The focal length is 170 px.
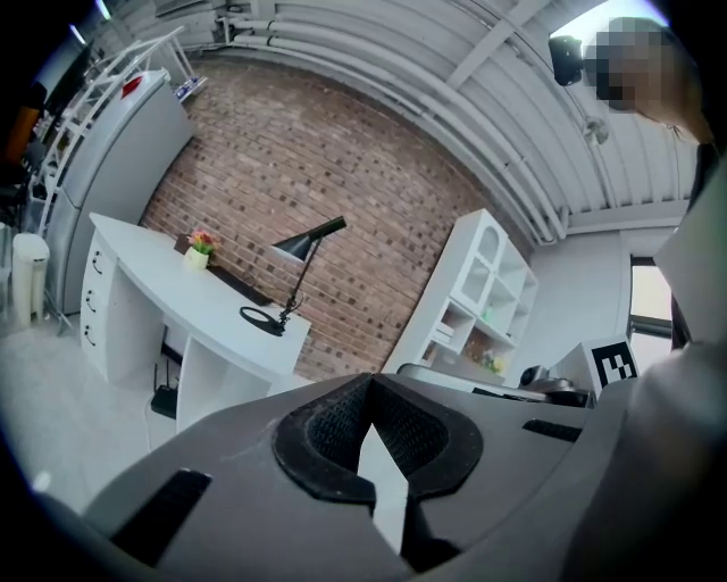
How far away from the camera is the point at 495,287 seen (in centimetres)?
107.8

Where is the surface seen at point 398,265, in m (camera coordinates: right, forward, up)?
(0.205, 1.125, 0.168)

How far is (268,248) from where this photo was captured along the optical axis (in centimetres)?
91.3

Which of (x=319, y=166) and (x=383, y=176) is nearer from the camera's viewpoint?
(x=319, y=166)

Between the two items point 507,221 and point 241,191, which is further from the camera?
point 507,221

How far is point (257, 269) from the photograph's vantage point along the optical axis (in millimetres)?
905

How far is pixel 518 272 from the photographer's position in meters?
1.158

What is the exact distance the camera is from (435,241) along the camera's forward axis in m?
1.187

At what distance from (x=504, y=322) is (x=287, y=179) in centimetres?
182.0

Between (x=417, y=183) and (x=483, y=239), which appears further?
(x=417, y=183)

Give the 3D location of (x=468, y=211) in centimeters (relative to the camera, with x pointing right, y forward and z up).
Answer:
(85.3, 125.3, 66.4)

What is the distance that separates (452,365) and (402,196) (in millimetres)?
1083

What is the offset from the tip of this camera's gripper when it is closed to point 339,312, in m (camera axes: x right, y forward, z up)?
(-0.183, 0.940, -0.079)

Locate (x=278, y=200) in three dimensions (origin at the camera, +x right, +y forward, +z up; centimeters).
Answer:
(-53.3, 90.0, 54.4)

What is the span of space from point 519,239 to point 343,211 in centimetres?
187.7

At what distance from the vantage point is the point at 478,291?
966 mm

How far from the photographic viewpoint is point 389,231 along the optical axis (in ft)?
3.579

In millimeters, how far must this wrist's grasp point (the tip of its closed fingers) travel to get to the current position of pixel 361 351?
1062

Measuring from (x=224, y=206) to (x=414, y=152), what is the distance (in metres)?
1.381

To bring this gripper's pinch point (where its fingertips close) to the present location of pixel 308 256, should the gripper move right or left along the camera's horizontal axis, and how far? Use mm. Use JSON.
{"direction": "left", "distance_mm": 355}

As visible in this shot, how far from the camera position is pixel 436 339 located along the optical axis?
2.997 feet

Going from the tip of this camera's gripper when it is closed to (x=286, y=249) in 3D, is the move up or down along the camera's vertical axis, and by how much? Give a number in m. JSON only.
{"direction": "up", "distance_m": 0.201}

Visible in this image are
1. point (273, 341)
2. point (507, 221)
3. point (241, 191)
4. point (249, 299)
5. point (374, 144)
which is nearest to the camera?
point (273, 341)

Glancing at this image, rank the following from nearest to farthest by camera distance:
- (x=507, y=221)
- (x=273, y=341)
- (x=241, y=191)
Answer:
1. (x=273, y=341)
2. (x=241, y=191)
3. (x=507, y=221)

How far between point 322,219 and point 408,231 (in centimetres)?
57.5

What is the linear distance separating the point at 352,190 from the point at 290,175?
0.407 metres

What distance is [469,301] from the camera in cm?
92.0
